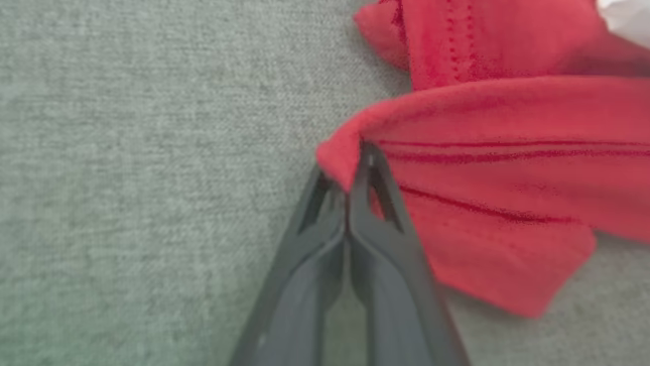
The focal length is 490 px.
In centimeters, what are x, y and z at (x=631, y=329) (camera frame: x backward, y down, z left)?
(-11.8, 3.6, -7.5)

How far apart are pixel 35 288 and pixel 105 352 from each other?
16 mm

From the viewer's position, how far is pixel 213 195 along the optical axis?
3.96 inches

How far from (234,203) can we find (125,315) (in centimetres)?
2.8

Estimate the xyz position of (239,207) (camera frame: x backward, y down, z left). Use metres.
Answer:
(-0.101, 0.005, 0.017)

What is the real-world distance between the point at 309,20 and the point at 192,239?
70 mm

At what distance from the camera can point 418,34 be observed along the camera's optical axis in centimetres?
11.8

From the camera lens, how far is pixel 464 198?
0.109 m

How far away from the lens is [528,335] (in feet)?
0.357

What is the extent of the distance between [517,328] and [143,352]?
0.077m

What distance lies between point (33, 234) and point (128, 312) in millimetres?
22

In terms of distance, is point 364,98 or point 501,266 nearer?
point 501,266

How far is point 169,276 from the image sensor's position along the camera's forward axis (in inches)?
3.60

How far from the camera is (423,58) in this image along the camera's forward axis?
118 mm

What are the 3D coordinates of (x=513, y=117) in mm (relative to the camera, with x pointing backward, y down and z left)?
(-112, -15, -44)

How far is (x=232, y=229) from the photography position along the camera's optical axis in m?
0.098

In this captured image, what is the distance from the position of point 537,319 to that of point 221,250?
72mm

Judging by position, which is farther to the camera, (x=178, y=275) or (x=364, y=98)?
(x=364, y=98)

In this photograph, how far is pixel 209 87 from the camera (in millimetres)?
112

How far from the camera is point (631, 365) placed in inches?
4.50
